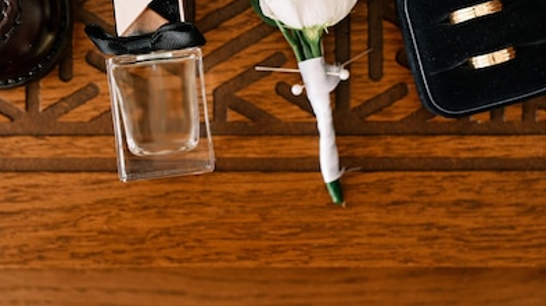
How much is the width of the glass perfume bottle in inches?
That'd be about 1.5 inches.
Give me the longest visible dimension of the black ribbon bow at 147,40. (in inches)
It comes to about 1.7 inches.
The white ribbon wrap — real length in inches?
Maybe 1.9 inches.
